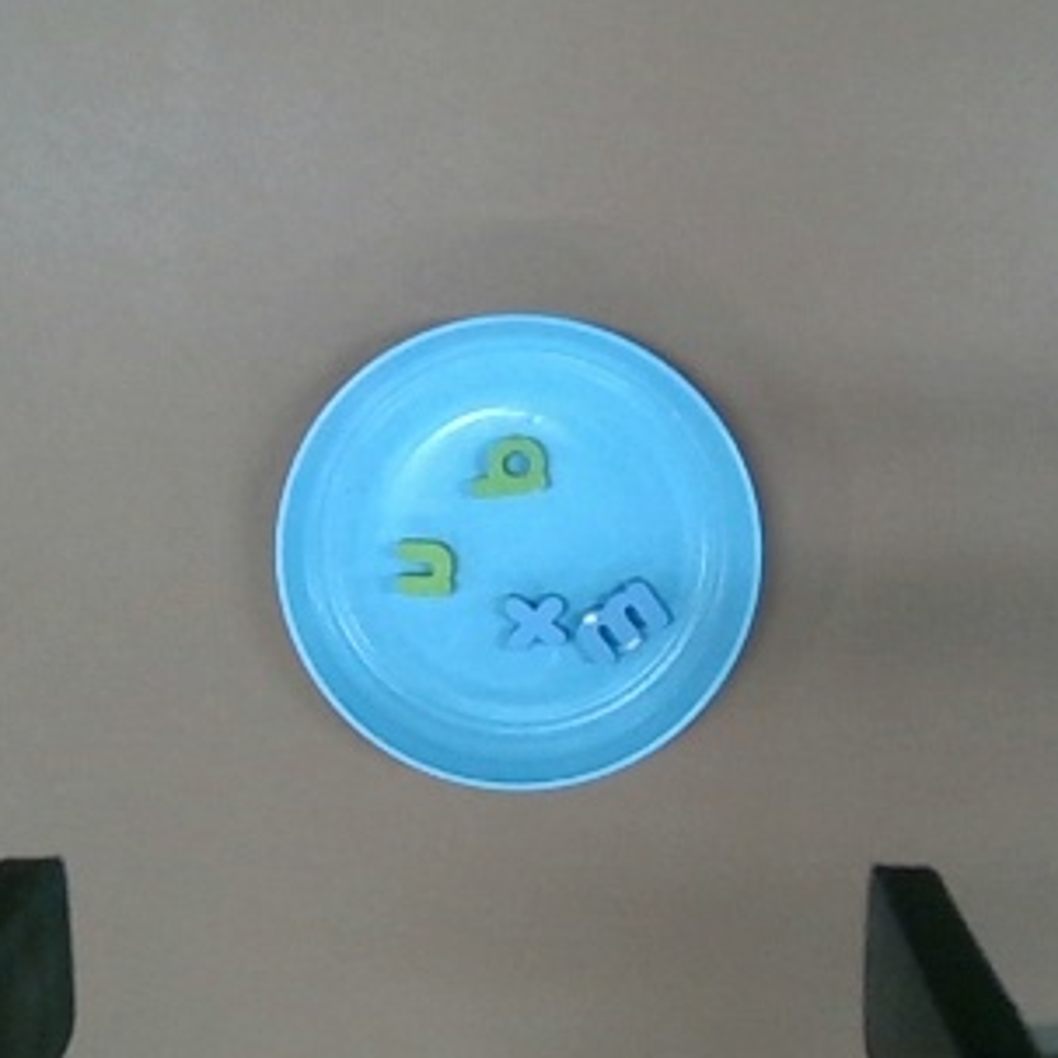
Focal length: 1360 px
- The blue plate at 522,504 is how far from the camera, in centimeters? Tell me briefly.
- From where the picture was taken, the blue plate at 522,504 is about 57.7 cm away.
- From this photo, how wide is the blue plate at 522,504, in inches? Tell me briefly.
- Edge to edge, the blue plate at 522,504 spans 7.8 in.
